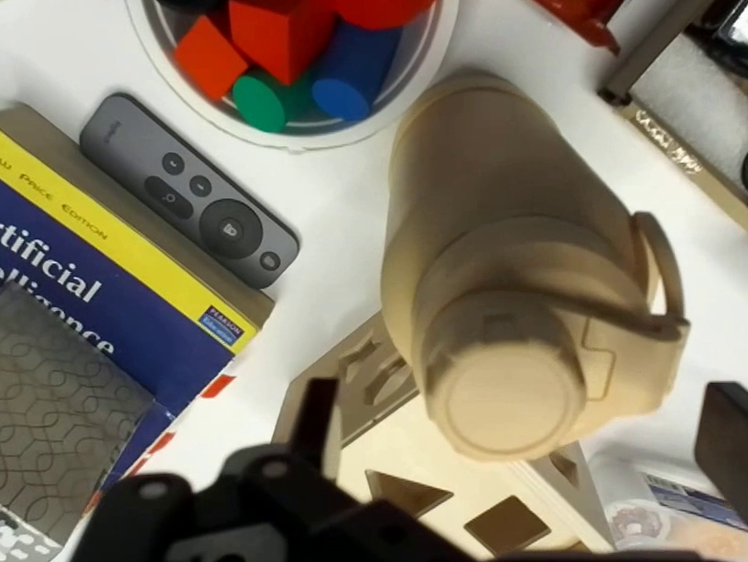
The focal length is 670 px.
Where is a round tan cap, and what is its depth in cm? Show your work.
Pixel: (503, 374)
Opposite edges: (496, 294), (511, 460)
Span in the image = √((511 - 496)² + (460 - 294)²) = 167 px
Actual span ≈ 4.3 cm
Distance = focal length × actual span / span in the image = 670 × 4.3 / 167 = 17.3 cm
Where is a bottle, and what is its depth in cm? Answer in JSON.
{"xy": [527, 269], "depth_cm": 17.7}
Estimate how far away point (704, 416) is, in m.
0.159
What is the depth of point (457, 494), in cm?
35.2
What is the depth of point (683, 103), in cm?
36.7
